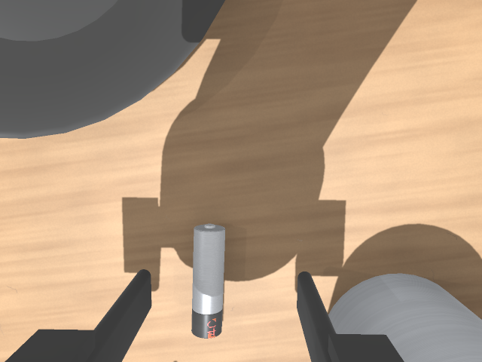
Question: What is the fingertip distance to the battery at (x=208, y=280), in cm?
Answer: roughly 0.9 cm

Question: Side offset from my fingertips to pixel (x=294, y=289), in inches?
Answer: 1.3 in to the right, roughly.

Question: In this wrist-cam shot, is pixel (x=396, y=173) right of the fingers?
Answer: yes

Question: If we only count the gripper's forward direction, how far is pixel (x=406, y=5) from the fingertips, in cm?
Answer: 1.3 cm or so.

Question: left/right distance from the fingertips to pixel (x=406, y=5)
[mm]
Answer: I'd say 79 mm to the right.

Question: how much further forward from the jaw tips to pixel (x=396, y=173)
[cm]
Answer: Pixel (x=396, y=173): 1.3 cm.

